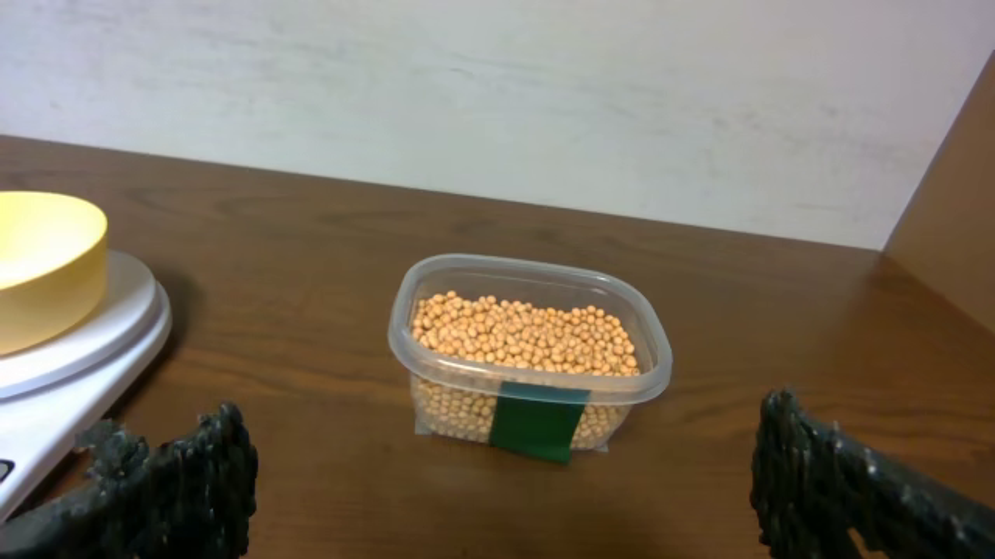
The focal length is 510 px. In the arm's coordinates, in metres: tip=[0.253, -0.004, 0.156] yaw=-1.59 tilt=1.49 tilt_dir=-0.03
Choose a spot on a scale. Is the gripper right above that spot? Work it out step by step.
Scale: pixel (67, 378)
Going straight down, the gripper lands: below the image
Offset right in the image ≈ -0.212 m
Offset up in the image ≈ 0.137 m
Image right, in the arm's axes = (cos(yaw), sin(yaw)) = (cos(-1.59), sin(-1.59)) = (-0.019, -1.000)
Image up, in the arm's axes = (-sin(yaw), cos(yaw)) = (1.000, -0.019)
Move = offset right × image right + offset up × image up = -0.212 × (-0.019, -1.000) + 0.137 × (1.000, -0.019) = (0.141, 0.209) m
New position = tip + move = (0.253, -0.004) + (0.141, 0.209) = (0.394, 0.205) m
Distance to move = √(0.141² + 0.209²) = 0.252 m
Lined up (within 0.02 m)? 0.252 ≥ 0.02, so no
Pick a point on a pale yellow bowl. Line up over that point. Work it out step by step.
Pale yellow bowl: pixel (53, 225)
Going straight down, the gripper lands: below the image
Offset right in the image ≈ -0.261 m
Offset up in the image ≈ 0.213 m
Image right, in the arm's axes = (cos(yaw), sin(yaw)) = (cos(-1.59), sin(-1.59)) = (-0.019, -1.000)
Image up, in the arm's axes = (-sin(yaw), cos(yaw)) = (1.000, -0.019)
Move = offset right × image right + offset up × image up = -0.261 × (-0.019, -1.000) + 0.213 × (1.000, -0.019) = (0.218, 0.257) m
New position = tip + move = (0.253, -0.004) + (0.218, 0.257) = (0.471, 0.253) m
Distance to move = √(0.218² + 0.257²) = 0.337 m
Lined up already (within 0.02 m)? 0.337 ≥ 0.02, so no
